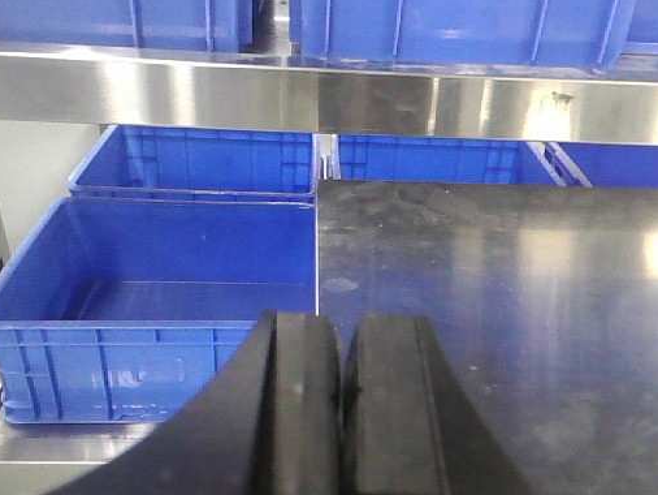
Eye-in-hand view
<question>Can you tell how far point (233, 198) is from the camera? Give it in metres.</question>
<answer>~1.069 m</answer>
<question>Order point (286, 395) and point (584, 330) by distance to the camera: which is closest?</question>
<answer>Point (286, 395)</answer>
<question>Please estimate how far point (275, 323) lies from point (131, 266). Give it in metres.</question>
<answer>~1.063 m</answer>
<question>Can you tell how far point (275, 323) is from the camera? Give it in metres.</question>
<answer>~0.113 m</answer>
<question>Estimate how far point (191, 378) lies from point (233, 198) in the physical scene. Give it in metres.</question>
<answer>~0.339 m</answer>
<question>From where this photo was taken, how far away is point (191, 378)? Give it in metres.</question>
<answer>~0.841 m</answer>
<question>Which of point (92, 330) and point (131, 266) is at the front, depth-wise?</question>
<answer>Point (92, 330)</answer>
